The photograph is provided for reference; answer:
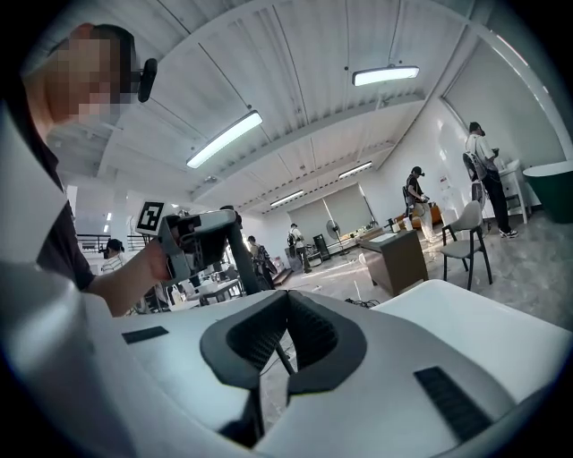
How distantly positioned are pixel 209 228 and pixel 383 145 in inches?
204.26

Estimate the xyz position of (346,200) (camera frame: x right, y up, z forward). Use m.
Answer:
(2.136, 0.896, 4.670)

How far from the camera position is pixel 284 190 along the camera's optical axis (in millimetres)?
4319

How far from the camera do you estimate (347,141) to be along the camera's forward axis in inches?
116.52

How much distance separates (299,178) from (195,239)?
4.290 metres

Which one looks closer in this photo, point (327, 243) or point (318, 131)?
point (318, 131)

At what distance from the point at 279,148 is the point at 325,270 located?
134.96 inches

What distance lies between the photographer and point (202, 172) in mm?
2315

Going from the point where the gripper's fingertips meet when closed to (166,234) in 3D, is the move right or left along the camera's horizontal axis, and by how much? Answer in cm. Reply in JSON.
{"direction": "left", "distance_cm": 18.9}

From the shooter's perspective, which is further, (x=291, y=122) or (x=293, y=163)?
(x=293, y=163)

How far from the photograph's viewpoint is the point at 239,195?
154.14 inches

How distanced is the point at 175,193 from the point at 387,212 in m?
6.275

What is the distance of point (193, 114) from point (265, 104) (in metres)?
0.958

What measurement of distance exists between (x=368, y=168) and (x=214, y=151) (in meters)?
5.098

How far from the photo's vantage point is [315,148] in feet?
9.653

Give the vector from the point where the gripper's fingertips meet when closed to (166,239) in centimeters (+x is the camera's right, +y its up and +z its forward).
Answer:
(-18.8, 3.0, 7.0)

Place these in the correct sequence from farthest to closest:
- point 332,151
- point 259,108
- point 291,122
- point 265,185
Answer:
1. point 265,185
2. point 332,151
3. point 291,122
4. point 259,108

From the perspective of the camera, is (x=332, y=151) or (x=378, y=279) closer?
(x=378, y=279)

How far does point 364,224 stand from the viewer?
14.630ft

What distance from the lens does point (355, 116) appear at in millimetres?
1874

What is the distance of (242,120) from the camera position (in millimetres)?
1310

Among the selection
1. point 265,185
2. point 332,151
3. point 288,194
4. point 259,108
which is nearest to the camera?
point 259,108

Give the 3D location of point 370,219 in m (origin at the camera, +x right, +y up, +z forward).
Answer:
(2.965, 0.205, 4.414)

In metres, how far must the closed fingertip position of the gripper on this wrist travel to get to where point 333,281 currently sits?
3.159

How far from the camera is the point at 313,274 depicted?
13.060 ft

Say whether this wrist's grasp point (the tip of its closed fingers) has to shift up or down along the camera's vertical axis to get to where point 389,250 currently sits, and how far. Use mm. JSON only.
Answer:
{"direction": "down", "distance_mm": 214}

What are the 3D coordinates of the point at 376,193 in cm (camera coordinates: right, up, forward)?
(326.1, 116.2, 437.9)
